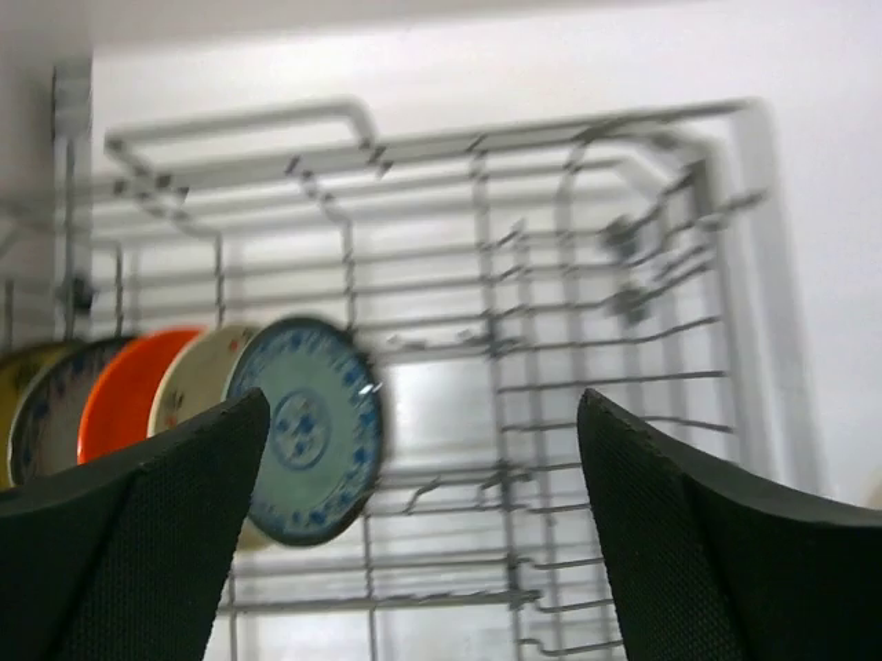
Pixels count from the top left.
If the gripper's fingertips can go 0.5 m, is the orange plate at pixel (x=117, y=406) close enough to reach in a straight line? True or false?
True

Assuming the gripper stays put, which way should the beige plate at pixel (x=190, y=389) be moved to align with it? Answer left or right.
right

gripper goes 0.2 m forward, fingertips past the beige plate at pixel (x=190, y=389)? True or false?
True

